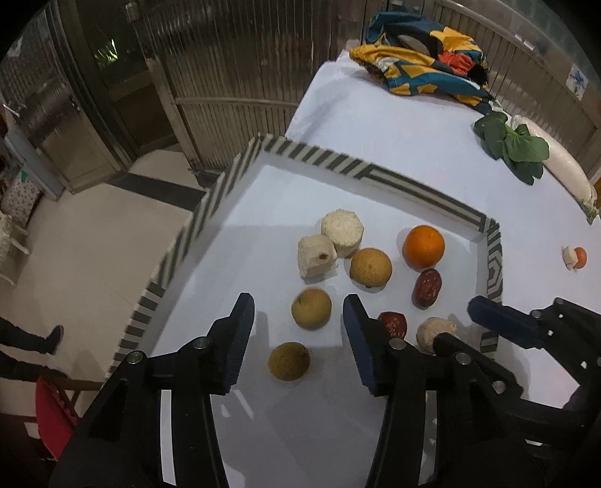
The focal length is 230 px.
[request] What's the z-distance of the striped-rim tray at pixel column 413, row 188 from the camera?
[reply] I'd say 16.2 cm.
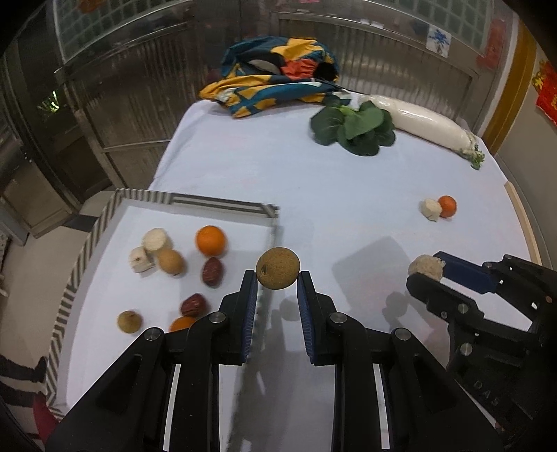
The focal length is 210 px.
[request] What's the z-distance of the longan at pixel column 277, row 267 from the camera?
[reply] I'd say 11.4 cm.
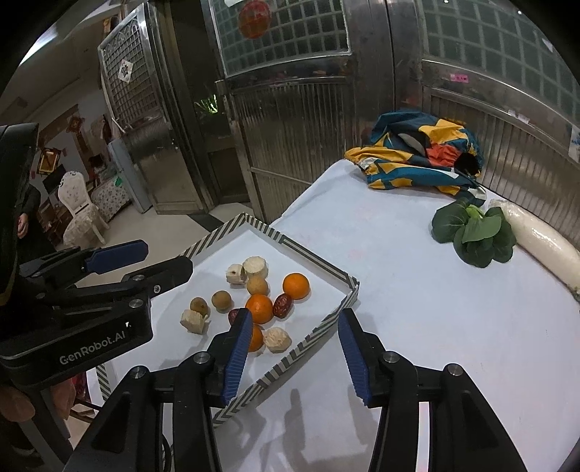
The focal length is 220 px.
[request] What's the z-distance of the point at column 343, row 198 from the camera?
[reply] I'd say 41.0 cm.
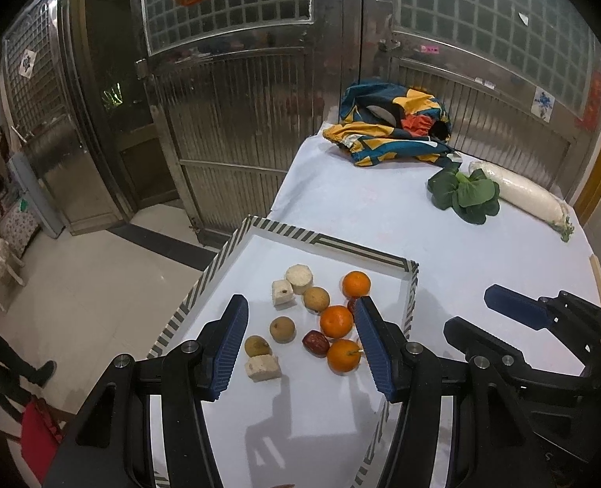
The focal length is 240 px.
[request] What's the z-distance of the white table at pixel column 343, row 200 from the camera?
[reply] I'd say 38.7 cm.
